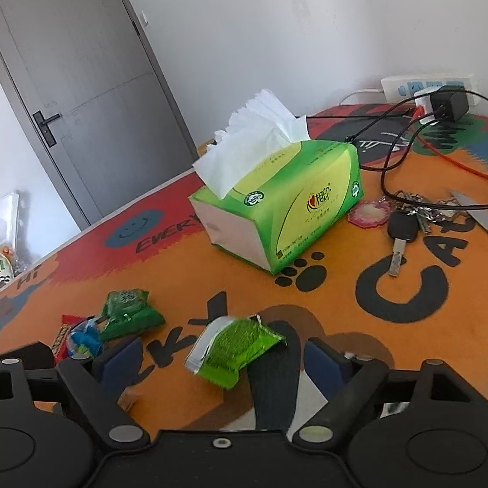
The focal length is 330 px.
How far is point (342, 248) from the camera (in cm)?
24.9
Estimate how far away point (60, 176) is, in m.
1.658
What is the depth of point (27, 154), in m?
1.522
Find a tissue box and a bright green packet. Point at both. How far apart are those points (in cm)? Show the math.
Tissue box: at (299, 203), depth: about 23.8 cm
Bright green packet: at (234, 346), depth: about 18.1 cm
Difference across the image: about 10.6 cm
Depth difference = 23.8 - 18.1 = 5.7 cm
Distance = sqrt(difference across the image^2 + depth difference^2) = sqrt(10.6^2 + 5.7^2) = 12.0 cm
